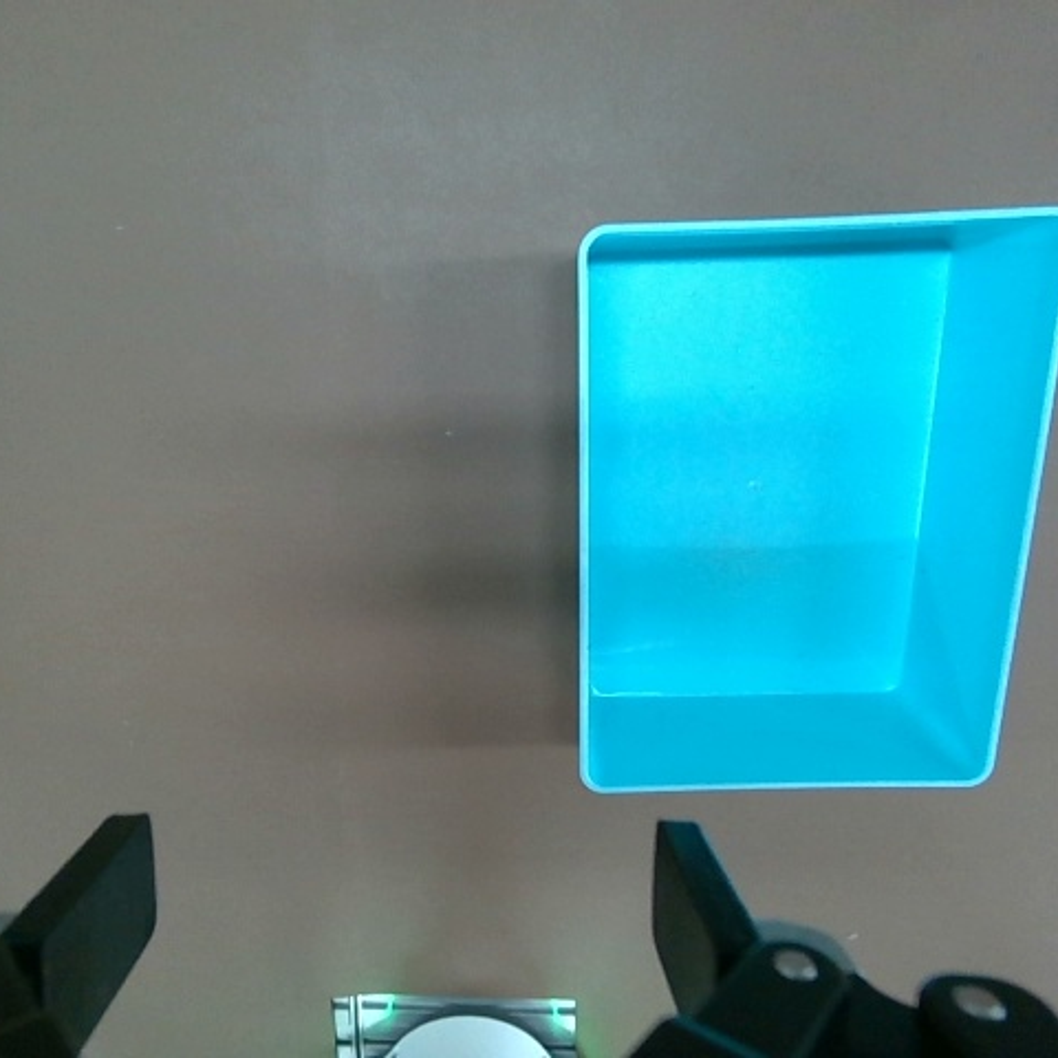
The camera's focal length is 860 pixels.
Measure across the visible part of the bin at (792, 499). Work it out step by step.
Physical span ≈ 25.3 cm
Edge pixels: (581, 501), (1037, 499)
Span in pixels = sqrt((1037 - 581)^2 + (501 - 499)^2) = 456 px
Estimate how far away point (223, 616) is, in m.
0.595
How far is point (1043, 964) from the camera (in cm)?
64.9
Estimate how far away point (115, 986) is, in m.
0.131
